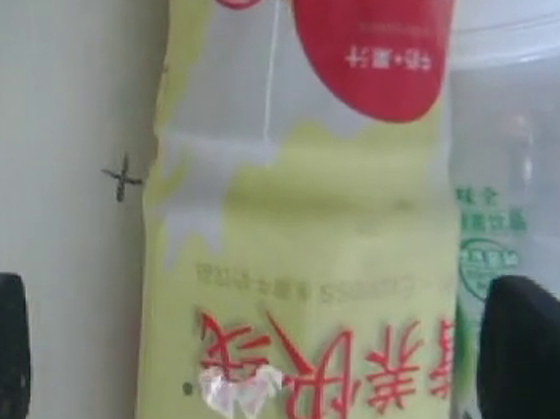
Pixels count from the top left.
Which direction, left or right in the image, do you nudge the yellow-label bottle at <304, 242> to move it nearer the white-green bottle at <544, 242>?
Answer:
right
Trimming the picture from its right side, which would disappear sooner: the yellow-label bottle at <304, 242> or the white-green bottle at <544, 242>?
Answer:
the white-green bottle
